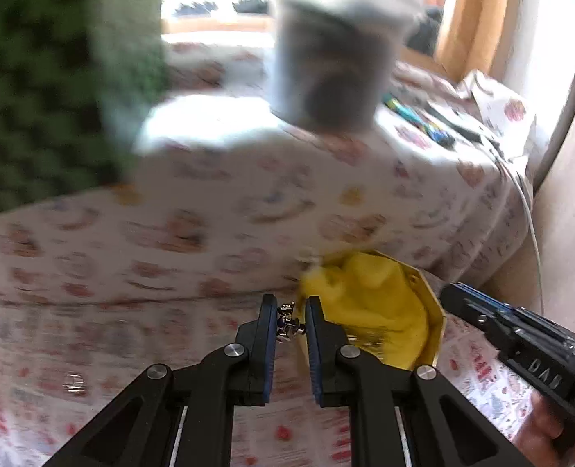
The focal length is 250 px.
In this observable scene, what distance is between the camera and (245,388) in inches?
2.45

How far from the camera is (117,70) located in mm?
64

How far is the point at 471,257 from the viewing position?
233 millimetres

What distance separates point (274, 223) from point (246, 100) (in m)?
0.087

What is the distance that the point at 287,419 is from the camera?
14.6 cm

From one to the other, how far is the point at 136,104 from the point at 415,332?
24.4 centimetres

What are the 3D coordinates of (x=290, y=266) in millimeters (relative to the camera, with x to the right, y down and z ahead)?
(3, 26, 198)

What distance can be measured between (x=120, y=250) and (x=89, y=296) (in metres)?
0.082

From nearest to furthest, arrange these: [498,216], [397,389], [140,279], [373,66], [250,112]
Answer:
[397,389] < [373,66] < [250,112] < [140,279] < [498,216]

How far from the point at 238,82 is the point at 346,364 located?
0.205 m

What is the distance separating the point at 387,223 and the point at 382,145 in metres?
0.069

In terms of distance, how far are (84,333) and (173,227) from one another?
14.7 centimetres

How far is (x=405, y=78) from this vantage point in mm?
204

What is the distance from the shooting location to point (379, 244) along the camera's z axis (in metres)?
0.210

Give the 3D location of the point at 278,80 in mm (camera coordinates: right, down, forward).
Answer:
(-5, -90, 129)

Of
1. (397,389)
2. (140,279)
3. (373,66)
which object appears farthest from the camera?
(140,279)

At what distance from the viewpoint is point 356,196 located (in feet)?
0.502

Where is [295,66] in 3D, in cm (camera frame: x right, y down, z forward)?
(0.5, -9.1, 11.5)

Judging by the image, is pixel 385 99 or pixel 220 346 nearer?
pixel 220 346

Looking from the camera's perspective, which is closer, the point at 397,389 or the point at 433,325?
the point at 397,389

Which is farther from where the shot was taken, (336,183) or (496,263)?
(496,263)

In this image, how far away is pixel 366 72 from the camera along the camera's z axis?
113 mm

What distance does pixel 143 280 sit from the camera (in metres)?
0.170
